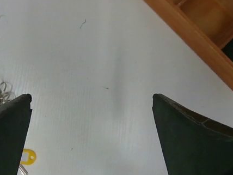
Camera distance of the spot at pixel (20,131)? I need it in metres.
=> It's about 0.123 metres away.
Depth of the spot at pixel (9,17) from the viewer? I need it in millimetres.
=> It's 324 millimetres away.
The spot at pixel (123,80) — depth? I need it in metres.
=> Approximately 0.342 metres.
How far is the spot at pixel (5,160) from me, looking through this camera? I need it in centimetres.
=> The depth is 10.3 centimetres.
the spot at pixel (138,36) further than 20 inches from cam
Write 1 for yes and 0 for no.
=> 0
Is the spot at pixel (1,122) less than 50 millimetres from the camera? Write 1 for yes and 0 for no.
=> 0
